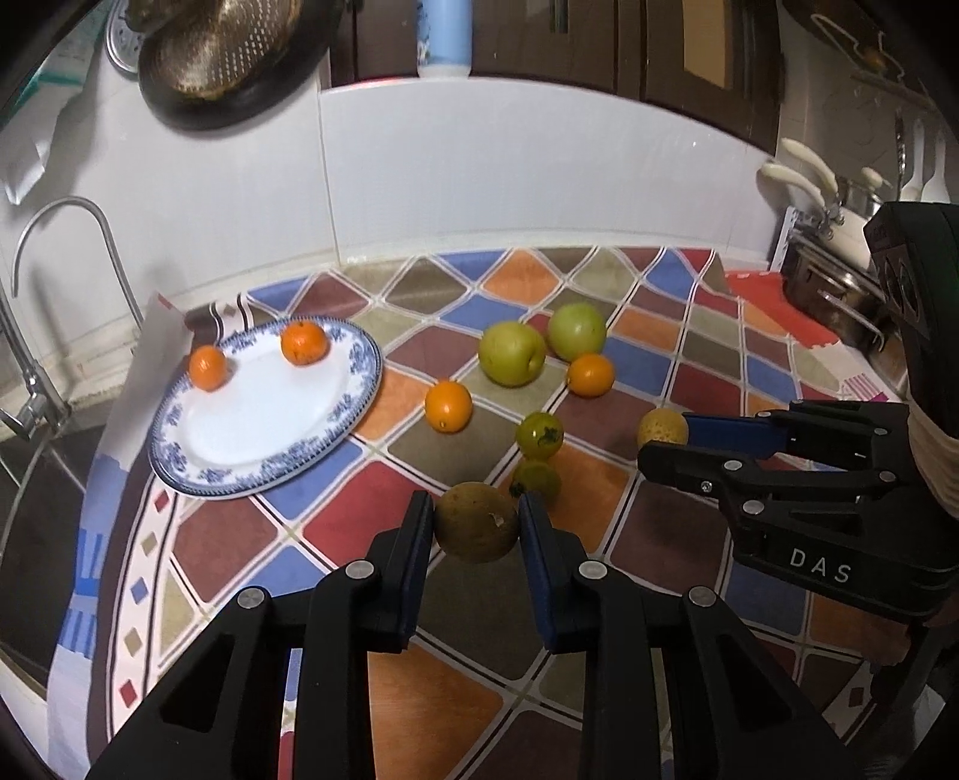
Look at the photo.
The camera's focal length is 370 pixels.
- Before the grasp: does the green fruit at 540,431 fit within a 0.07 m grip aperture? Answer yes or no.
- Yes
